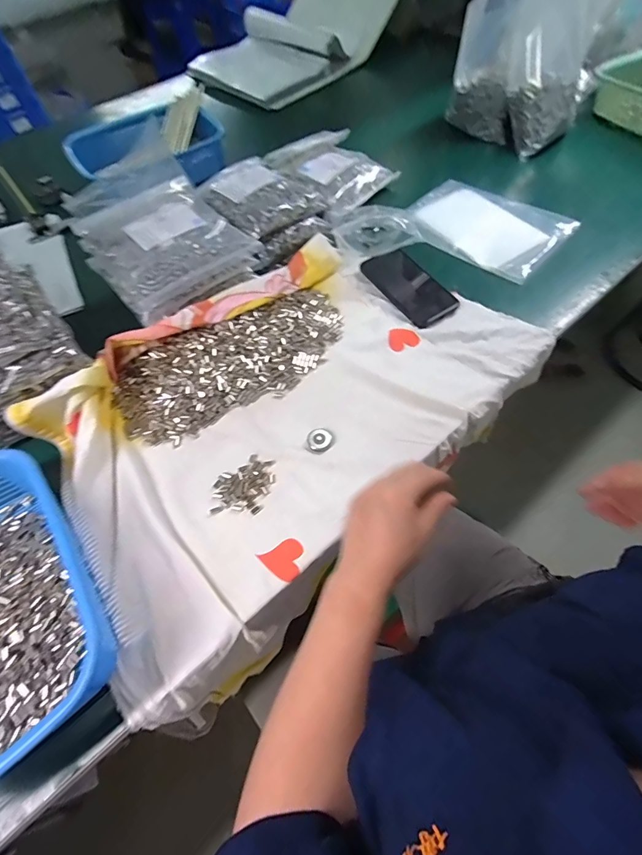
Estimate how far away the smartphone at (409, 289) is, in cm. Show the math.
Edges: (376, 256), (441, 319)
Actual size across the line of sight ≈ 14.4 cm
Size in pixels = √((441 - 376)² + (319 - 256)²) = 91 px
Focal length ≈ 390 px
Distance = focal length × actual size / size in pixels = 390 × 14.4 / 91 = 61.7 cm
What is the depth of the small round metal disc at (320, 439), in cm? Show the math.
Edges: (306, 441), (335, 441)
Actual size across the line of sight ≈ 3.6 cm
Size in pixels = 335 - 306 = 29 px
Distance = focal length × actual size / size in pixels = 390 × 3.6 / 29 = 48.4 cm
